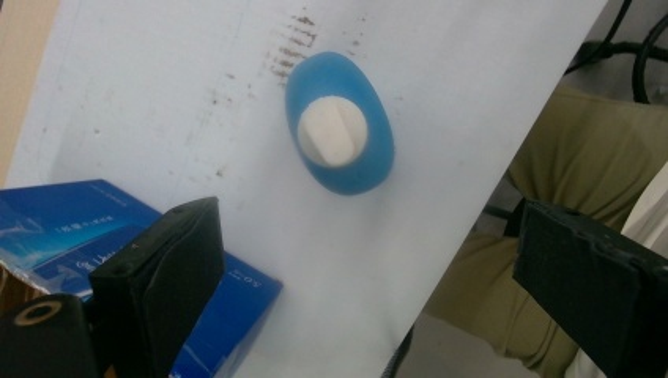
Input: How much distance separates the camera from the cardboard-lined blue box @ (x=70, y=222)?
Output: 29.2 cm
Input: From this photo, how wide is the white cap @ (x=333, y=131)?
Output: 3.2 cm
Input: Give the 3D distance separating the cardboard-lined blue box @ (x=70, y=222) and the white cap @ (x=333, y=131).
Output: 27.4 cm
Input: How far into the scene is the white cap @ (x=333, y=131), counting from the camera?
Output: 14.9 cm
